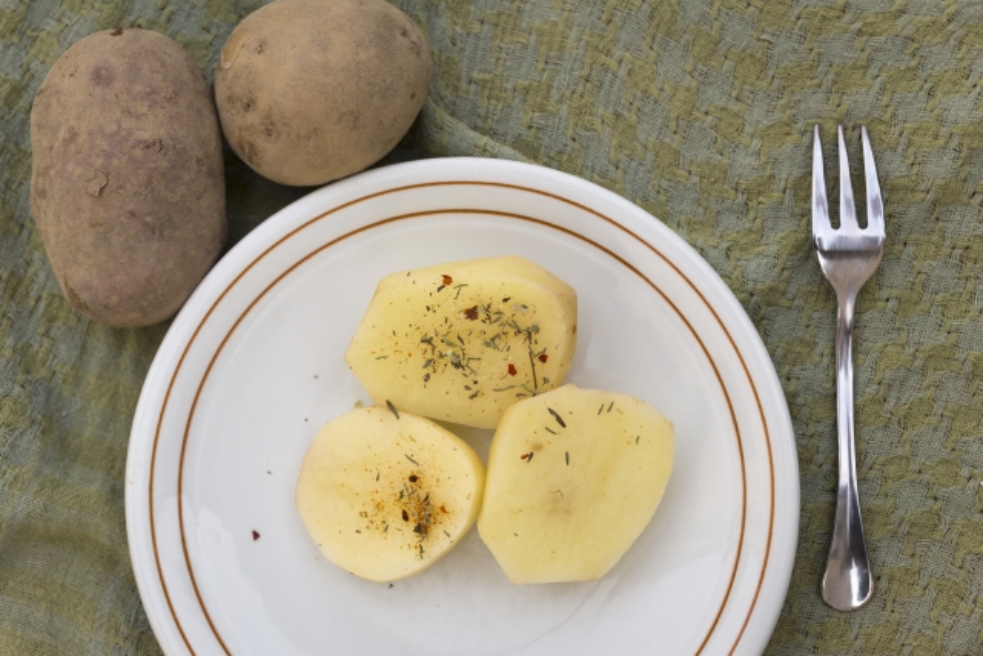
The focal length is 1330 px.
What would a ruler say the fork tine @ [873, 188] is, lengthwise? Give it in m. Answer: 0.033 meters
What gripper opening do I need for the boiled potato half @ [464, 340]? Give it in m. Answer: 0.050 meters
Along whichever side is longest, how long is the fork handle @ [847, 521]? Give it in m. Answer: 0.099 meters
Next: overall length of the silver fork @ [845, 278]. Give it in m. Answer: 0.151 meters
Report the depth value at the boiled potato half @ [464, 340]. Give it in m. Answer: 0.405 meters
